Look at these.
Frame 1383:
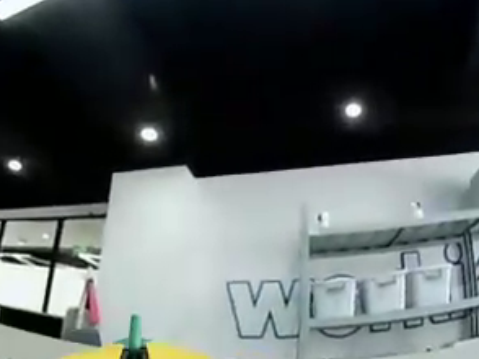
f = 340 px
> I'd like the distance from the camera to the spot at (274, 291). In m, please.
2.58 m.
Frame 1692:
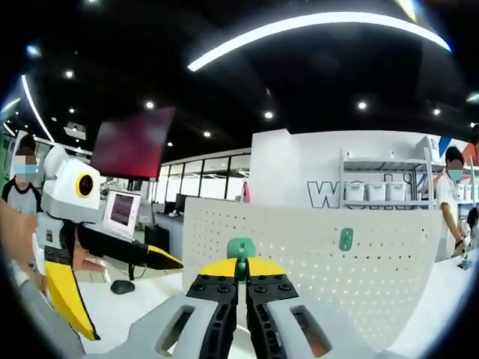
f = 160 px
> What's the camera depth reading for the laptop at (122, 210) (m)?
I'd say 0.67 m.
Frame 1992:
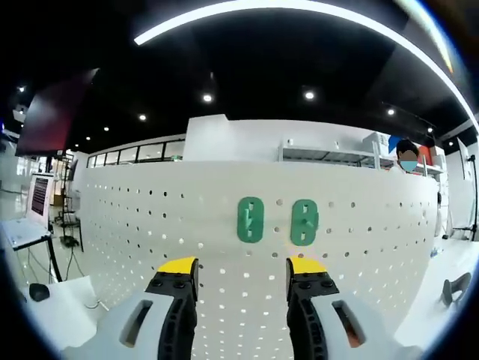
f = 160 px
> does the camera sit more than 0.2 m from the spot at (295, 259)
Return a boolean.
False
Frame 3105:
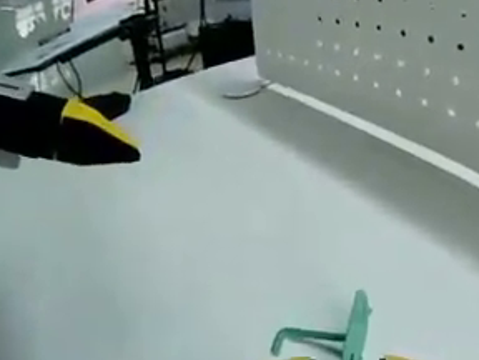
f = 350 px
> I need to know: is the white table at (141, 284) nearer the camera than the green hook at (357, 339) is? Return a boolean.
False
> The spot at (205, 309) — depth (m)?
The camera is 0.19 m from the spot at (205, 309).
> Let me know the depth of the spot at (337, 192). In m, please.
Around 0.25 m.
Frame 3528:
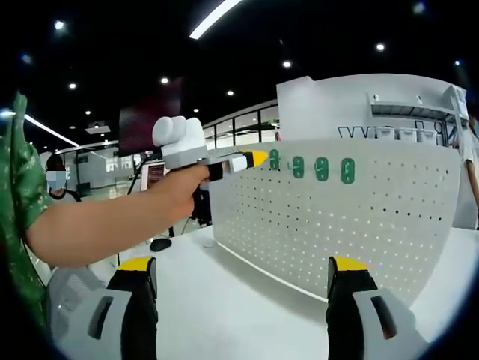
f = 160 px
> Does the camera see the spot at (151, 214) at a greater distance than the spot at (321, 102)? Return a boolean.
False
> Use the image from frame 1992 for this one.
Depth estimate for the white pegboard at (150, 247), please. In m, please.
It's roughly 0.17 m from the lens.
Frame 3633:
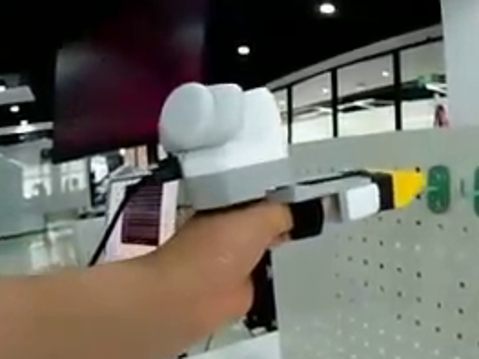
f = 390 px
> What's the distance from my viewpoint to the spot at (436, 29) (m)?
3.37 m or so.
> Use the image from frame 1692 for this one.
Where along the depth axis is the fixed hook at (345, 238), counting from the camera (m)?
I'd estimate 0.24 m.
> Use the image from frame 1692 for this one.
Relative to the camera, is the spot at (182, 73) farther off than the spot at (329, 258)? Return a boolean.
True
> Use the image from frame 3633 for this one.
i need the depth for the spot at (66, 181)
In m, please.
5.33 m.
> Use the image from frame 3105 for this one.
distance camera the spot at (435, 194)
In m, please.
Its depth is about 0.22 m.
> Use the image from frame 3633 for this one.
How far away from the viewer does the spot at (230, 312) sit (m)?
0.23 m, roughly.
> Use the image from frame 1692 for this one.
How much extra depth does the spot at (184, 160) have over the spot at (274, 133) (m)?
It's 2.43 m farther away.
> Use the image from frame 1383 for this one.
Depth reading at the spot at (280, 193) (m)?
Close to 2.95 m.
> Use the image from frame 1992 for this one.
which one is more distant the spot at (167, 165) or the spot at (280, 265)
The spot at (167, 165), it's more distant.
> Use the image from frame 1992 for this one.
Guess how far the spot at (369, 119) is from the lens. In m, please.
About 2.12 m from the camera.
